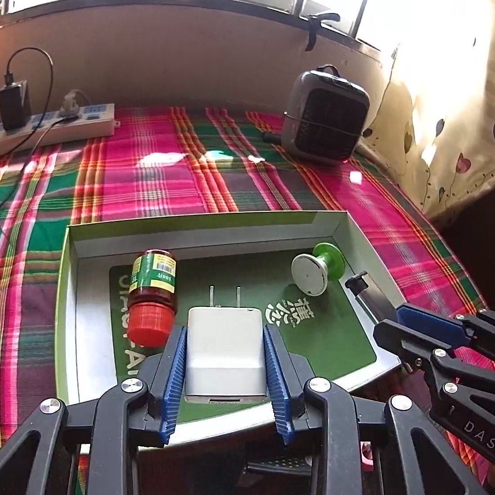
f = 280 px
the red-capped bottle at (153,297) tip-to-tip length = 0.061 m
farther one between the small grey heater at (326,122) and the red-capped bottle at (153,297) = The small grey heater
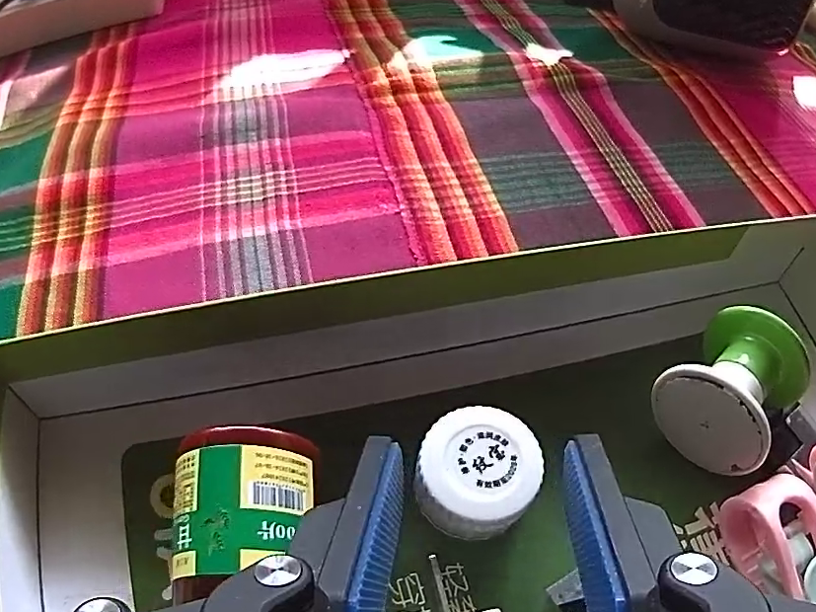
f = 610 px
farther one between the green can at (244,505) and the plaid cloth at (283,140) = The plaid cloth
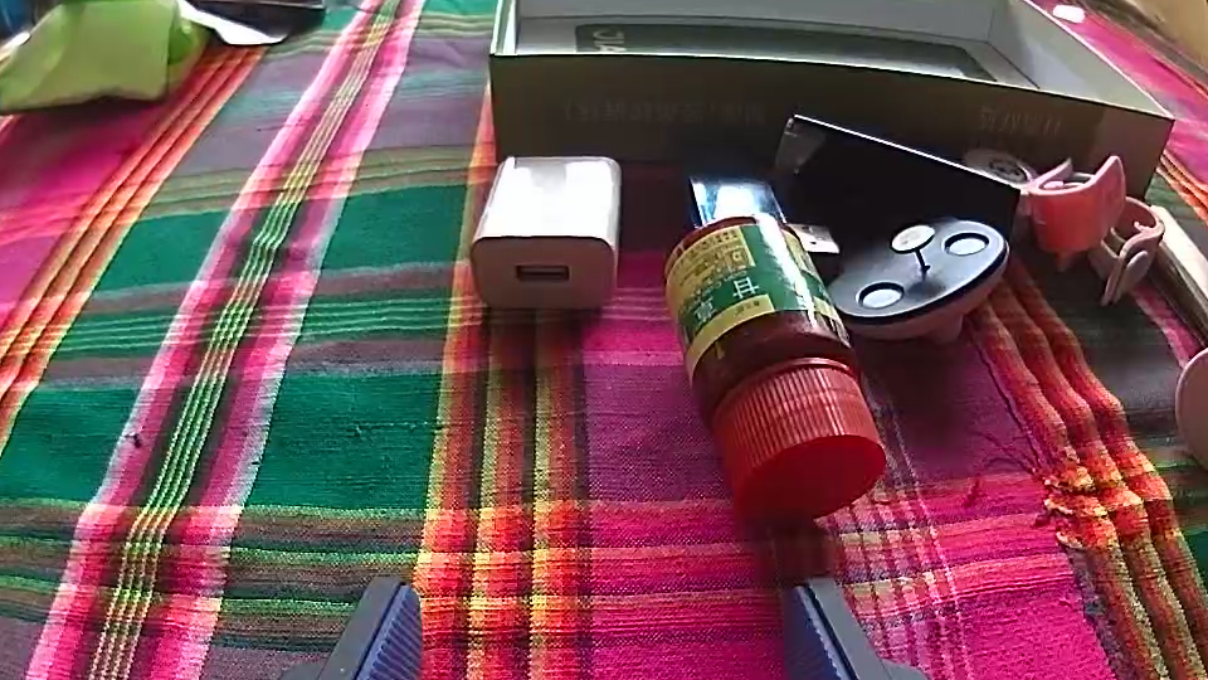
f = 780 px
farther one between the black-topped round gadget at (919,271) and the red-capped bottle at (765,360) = The black-topped round gadget
